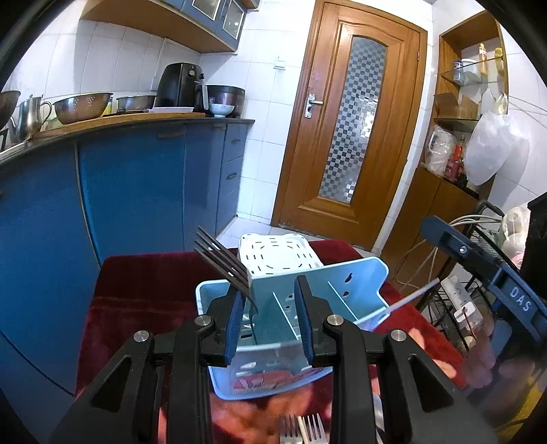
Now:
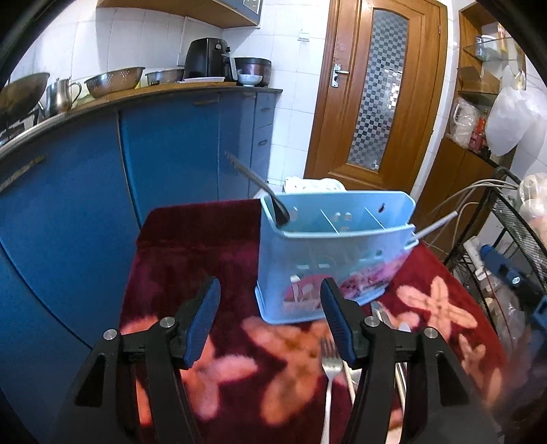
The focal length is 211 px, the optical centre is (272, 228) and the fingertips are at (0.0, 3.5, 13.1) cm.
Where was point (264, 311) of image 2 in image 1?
[217, 387]
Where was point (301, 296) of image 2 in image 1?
[252, 385]
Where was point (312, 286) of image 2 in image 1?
[262, 379]
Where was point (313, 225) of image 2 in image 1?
[263, 312]
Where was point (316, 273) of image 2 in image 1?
[264, 370]
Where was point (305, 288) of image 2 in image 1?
[254, 381]
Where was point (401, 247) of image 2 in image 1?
[371, 326]
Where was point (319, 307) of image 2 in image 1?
[276, 387]
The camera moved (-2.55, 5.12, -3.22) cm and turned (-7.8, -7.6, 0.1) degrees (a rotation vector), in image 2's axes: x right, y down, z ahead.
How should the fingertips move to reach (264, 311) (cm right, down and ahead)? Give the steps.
In image 1: (217, 387)
Lens distortion: too large to triangulate
Estimated depth: about 23.4 cm
Right of the camera: about -0.9 cm
Down from the camera: about 9.8 cm
From the fingertips = (right, down, depth) - fingertips = (-0.9, 9.8, 23.4) - (0.0, 3.5, 13.1) = (-0.9, 6.3, 10.3) cm
Would closing now pinch that exact spot? no
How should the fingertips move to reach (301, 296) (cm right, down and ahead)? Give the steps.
In image 1: (252, 385)
Lens distortion: too large to triangulate
Estimated depth: about 20.0 cm
Right of the camera: about 2.9 cm
Down from the camera: about 6.8 cm
From the fingertips = (right, down, depth) - fingertips = (2.9, 6.8, 20.0) - (0.0, 3.5, 13.1) = (2.9, 3.3, 6.9) cm
Would closing now pinch that exact spot? no
